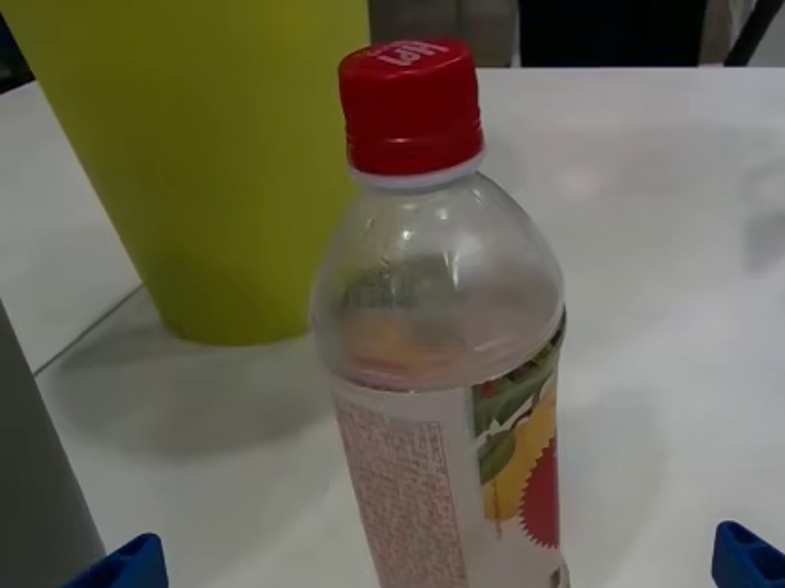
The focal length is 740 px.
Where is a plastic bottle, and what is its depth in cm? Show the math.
Pixel: (450, 386)
Edges: (326, 371), (556, 366)
Span in the image = √((556 - 326)² + (371 - 366)²) = 230 px
True span ≈ 5.9 cm
Depth = focal length · true span / span in the image = 740 · 5.9 / 230 = 19.0 cm
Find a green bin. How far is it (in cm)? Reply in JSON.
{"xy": [207, 105], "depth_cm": 35.5}
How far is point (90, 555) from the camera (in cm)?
29.5
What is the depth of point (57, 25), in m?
0.333
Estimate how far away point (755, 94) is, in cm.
70.4
